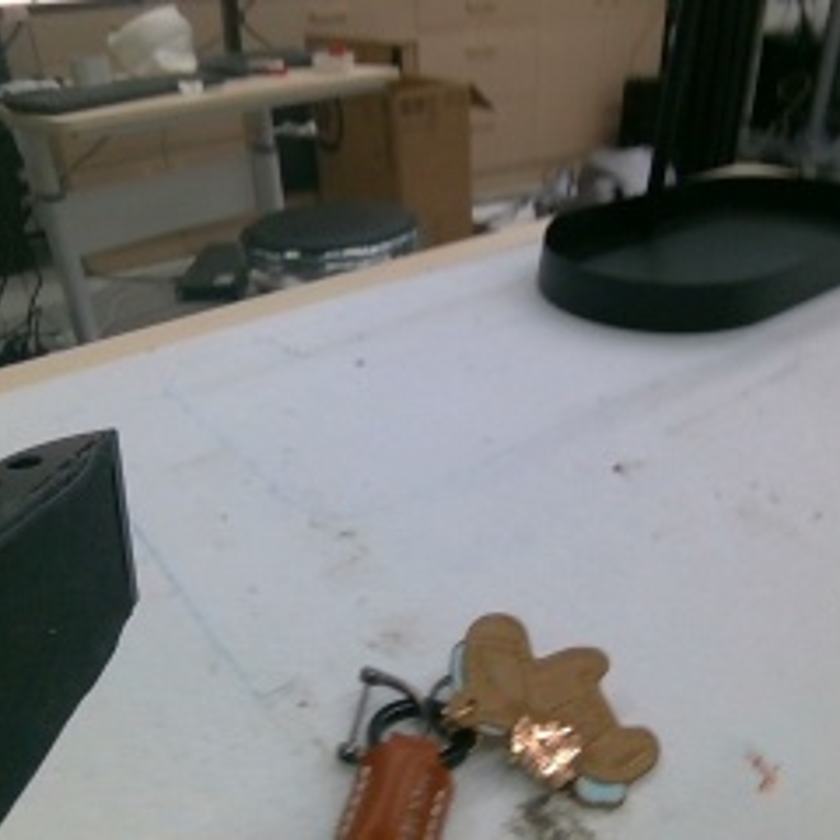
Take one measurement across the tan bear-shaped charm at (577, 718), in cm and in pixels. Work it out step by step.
Real size ≈ 5.8 cm
Endpoints: (455, 648), (651, 762)
Size in the image = √((651 − 455)² + (762 − 648)²) = 227 px
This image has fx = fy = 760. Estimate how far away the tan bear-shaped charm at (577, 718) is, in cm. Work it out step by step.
Depth = focal length × real size ÷ size in the image = 760 × 5.8 ÷ 227 = 19.4 cm
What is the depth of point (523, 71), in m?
2.971
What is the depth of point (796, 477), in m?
0.302
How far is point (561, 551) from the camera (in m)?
0.269
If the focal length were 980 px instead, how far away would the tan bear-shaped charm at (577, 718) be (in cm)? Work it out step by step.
Depth = focal length × real size ÷ size in the image = 980 × 5.8 ÷ 227 = 25.0 cm
